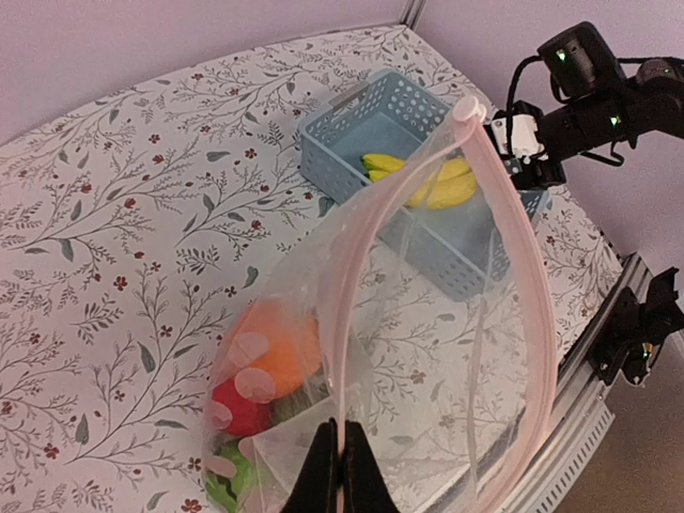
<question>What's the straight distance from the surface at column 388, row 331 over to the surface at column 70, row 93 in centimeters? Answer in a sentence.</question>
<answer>The distance separating the surface at column 388, row 331 and the surface at column 70, row 93 is roughly 57.7 cm.</answer>
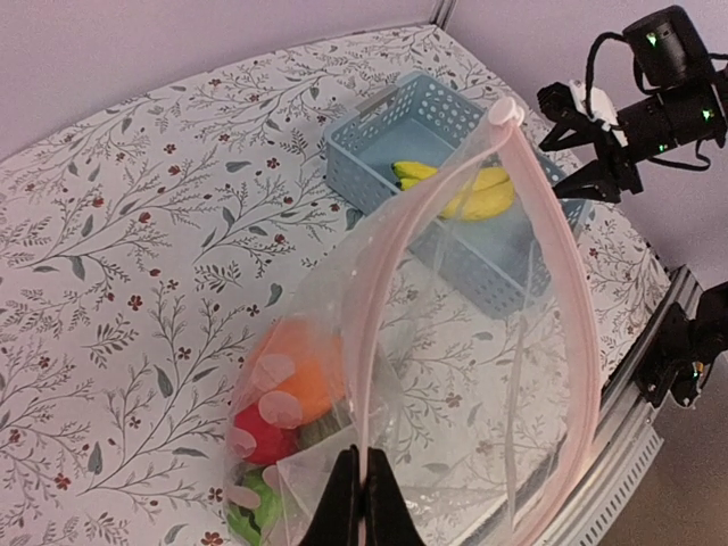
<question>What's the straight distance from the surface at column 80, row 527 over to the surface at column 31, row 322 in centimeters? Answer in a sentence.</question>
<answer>The distance separating the surface at column 80, row 527 and the surface at column 31, row 322 is roughly 22.5 cm.</answer>
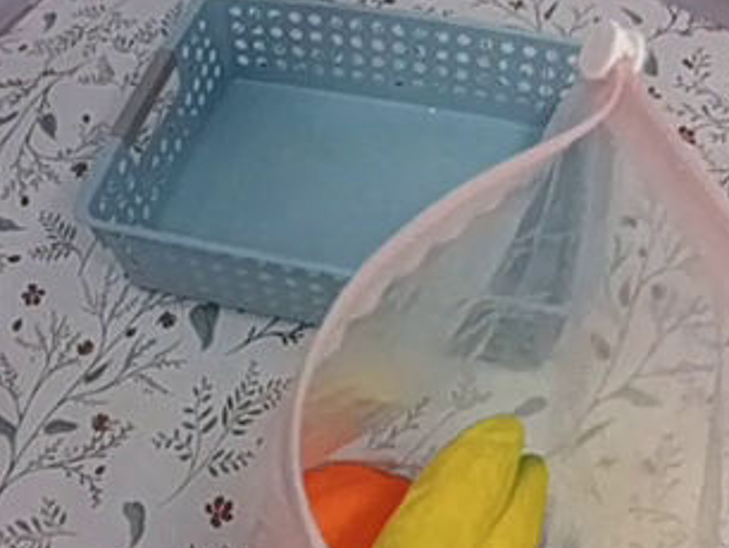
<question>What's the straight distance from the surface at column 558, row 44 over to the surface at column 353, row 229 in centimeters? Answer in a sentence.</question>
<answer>The distance separating the surface at column 558, row 44 and the surface at column 353, row 229 is roughly 18.2 cm.</answer>
